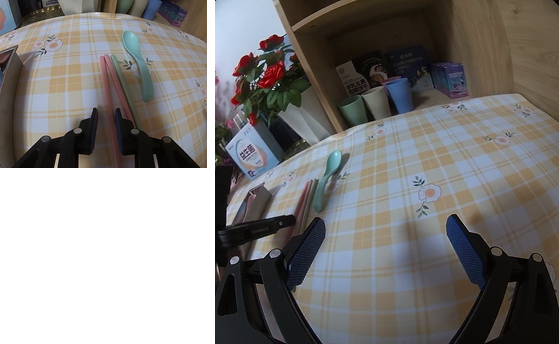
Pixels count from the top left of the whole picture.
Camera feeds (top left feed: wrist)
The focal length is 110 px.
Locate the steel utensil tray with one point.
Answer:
(8,79)

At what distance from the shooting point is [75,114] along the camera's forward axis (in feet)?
0.423

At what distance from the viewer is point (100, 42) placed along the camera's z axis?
0.204 metres

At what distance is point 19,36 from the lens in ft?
0.673

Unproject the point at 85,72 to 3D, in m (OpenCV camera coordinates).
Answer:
(-0.027, -0.017, 0.163)

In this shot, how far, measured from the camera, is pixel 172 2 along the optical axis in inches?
13.39

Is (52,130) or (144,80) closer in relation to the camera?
(52,130)

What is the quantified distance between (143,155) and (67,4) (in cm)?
34.7

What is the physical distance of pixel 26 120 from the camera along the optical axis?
11.4 cm

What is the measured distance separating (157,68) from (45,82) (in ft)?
0.645

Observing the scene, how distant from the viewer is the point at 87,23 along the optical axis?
0.770 ft

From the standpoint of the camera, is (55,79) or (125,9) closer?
(55,79)

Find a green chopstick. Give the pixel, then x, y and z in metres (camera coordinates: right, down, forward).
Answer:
[121,75], at (0.027, -0.013, 0.163)

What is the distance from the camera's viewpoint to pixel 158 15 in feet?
1.444

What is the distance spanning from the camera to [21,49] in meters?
0.180

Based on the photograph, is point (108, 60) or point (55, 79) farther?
point (108, 60)

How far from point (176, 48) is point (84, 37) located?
24.9cm

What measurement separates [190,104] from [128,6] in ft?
1.055

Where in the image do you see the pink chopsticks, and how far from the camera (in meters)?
[106,79], 0.159 meters

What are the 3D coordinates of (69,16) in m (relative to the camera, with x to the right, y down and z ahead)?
(-0.098, -0.190, 0.248)
